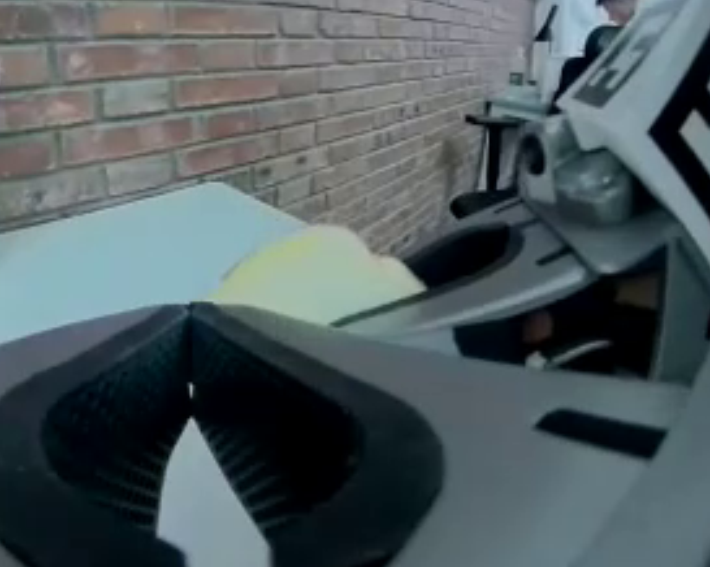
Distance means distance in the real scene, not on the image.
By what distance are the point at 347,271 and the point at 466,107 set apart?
1.61 metres

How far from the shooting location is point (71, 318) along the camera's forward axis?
0.31 m

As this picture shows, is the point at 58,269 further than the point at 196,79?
No

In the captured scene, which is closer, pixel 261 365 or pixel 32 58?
pixel 261 365

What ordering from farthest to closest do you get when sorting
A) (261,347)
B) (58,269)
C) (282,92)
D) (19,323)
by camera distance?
(282,92) → (58,269) → (19,323) → (261,347)

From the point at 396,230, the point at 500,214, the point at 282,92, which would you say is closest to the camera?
the point at 500,214

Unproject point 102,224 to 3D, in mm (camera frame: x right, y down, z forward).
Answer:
(-322, -58, 444)

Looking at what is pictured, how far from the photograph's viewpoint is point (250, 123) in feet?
2.08

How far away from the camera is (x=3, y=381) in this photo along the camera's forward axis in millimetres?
61

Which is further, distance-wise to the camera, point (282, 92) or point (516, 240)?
point (282, 92)

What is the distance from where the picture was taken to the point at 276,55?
61.5 centimetres

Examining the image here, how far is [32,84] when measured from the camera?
308mm

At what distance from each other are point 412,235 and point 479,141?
2.283 feet

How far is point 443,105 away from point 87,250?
1.27m

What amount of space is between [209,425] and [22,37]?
470 millimetres

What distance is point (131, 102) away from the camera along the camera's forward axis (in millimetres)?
431

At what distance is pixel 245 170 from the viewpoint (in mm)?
675

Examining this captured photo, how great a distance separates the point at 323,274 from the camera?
0.17m

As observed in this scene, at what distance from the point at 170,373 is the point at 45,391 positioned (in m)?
0.04

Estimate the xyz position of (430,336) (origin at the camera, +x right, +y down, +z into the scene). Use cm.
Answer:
(2.4, 1.7, 14.2)

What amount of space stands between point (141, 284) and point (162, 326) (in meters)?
0.33

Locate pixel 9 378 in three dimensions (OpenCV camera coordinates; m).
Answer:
(-0.064, 0.025, 0.062)

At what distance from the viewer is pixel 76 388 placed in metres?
0.07
